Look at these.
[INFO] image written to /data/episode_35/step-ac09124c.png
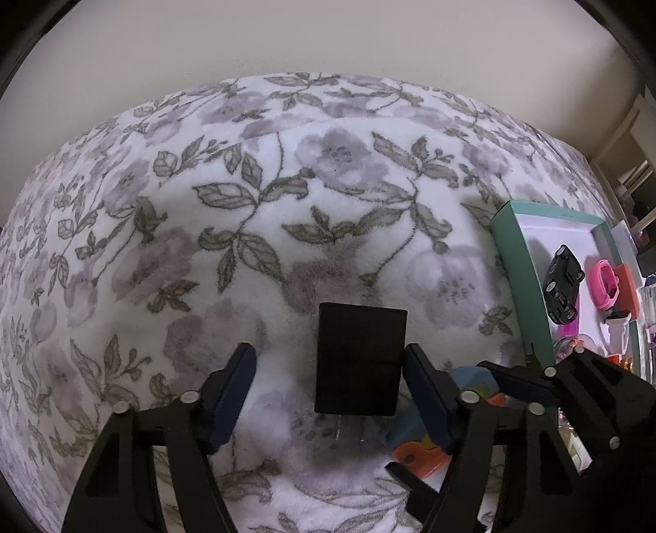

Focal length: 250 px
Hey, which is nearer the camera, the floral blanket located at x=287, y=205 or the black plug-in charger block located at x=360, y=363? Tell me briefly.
Pretty sure it's the black plug-in charger block.

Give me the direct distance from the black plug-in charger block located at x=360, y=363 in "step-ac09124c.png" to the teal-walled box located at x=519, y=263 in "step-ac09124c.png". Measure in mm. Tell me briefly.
It comes to 134 millimeters.

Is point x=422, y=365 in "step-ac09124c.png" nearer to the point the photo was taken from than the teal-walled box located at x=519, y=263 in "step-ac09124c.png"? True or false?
True.

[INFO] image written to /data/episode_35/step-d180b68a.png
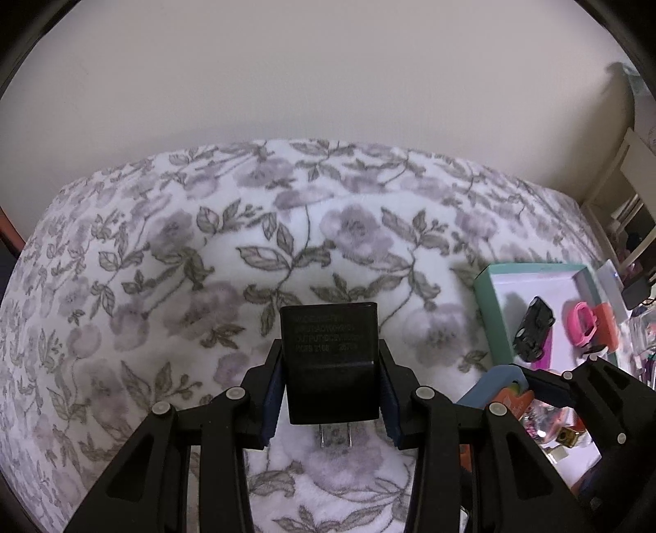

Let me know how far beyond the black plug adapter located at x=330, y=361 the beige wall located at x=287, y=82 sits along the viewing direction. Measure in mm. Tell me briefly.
178 millimeters more distance.

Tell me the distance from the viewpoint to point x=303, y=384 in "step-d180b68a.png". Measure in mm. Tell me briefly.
98 millimeters from the camera.

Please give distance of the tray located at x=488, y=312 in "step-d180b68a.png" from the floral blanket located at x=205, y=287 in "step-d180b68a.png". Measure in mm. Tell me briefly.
Looks like 264 millimeters.

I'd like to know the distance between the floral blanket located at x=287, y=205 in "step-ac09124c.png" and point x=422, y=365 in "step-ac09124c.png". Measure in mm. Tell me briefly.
Just about 131 millimeters.

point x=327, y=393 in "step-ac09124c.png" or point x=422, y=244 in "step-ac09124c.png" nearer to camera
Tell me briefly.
It's point x=327, y=393 in "step-ac09124c.png".

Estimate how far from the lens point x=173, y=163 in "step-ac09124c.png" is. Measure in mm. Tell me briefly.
That's 182 millimeters.

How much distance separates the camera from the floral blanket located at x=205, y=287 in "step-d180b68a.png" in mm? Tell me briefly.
It's about 215 millimeters away.

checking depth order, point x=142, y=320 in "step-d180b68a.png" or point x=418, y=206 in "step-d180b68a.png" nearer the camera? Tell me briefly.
Point x=142, y=320 in "step-d180b68a.png" sits closer.

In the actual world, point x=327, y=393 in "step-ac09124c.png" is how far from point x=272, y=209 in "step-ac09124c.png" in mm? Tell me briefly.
Roughly 122 millimeters.

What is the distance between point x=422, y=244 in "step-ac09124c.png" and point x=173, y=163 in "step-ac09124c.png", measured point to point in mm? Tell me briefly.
They're about 224 millimeters apart.

